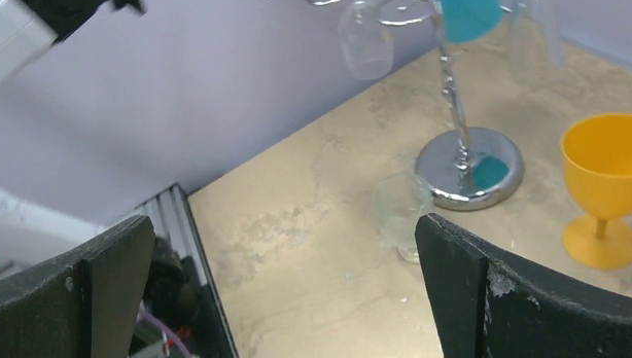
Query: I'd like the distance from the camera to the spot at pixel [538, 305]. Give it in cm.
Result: 8.1 centimeters, roughly.
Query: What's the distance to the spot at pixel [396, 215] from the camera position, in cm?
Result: Maybe 65.9 centimeters.
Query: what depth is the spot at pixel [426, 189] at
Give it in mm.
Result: Somewhere near 649 millimeters.
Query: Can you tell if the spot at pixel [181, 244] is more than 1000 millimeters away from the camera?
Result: No.
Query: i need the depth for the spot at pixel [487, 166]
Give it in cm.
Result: About 63.8 centimeters.
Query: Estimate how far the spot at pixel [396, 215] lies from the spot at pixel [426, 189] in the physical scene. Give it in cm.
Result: Looks like 5.6 centimeters.
